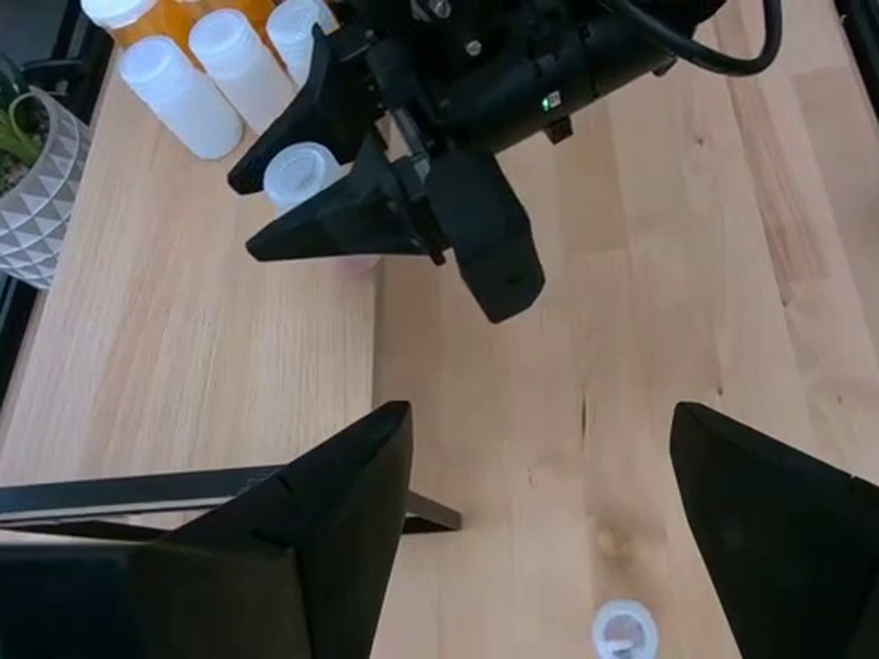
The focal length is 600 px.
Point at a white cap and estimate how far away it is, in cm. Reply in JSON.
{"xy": [304, 165], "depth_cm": 25.0}
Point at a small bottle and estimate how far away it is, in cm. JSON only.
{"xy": [162, 75], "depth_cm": 29.6}
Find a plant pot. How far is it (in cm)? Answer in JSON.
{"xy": [11, 237], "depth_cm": 41.9}
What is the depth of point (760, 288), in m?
0.40
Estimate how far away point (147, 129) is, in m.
0.36
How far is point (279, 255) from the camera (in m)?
0.25
